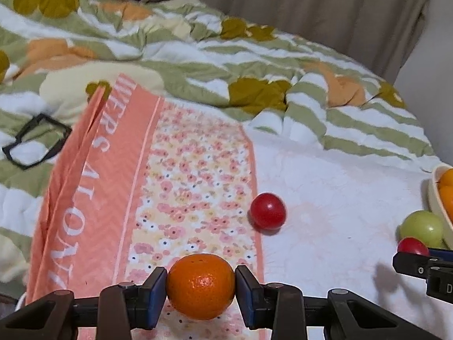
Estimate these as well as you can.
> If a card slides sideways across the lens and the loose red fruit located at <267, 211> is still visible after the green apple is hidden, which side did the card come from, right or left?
right
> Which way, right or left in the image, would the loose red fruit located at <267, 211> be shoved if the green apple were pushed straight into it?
left
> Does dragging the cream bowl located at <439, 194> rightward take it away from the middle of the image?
yes
